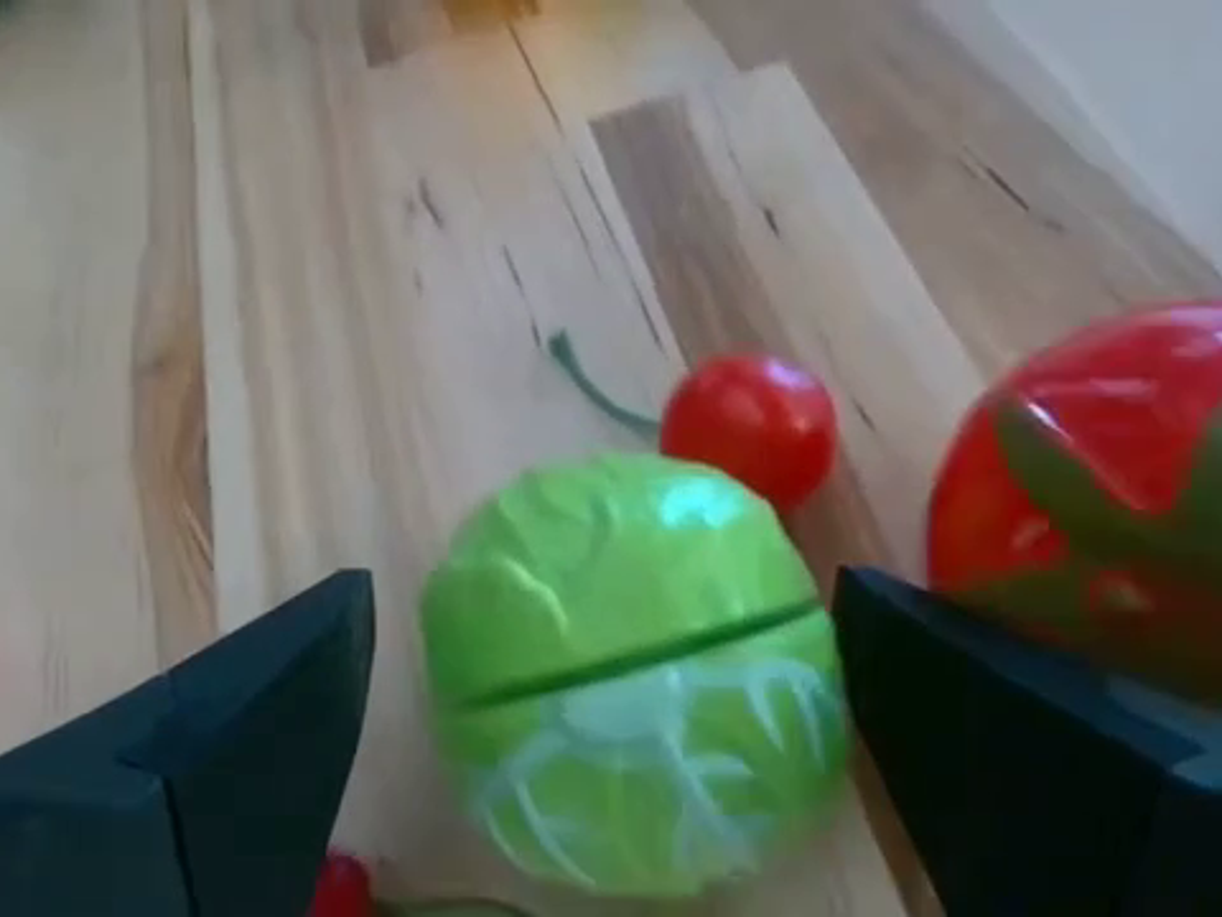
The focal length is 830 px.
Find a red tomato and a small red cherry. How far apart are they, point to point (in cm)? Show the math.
Red tomato: pixel (1129, 497), depth ≈ 7.8 cm
Small red cherry: pixel (752, 426), depth ≈ 11.4 cm
Offset across the image ≈ 2.8 cm
Depth offset = 11.4 − 7.8 = 3.6 cm
Total distance = √(offset across the image² + depth offset²) = √(2.8² + 3.6²) = 4.6 cm
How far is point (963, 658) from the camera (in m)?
0.078
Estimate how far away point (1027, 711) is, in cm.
7.0
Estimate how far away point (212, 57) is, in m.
0.210
